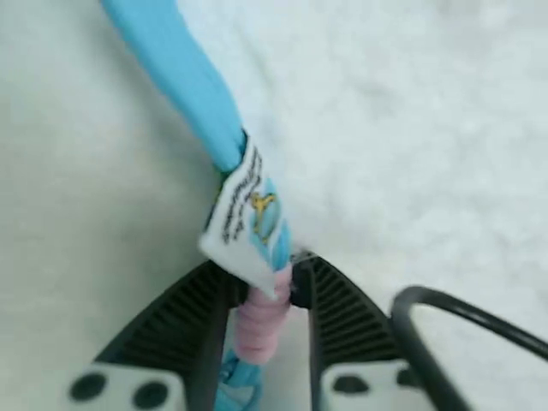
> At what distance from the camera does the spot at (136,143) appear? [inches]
It's about 5 in away.
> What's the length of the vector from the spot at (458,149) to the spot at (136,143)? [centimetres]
It comes to 11 cm.
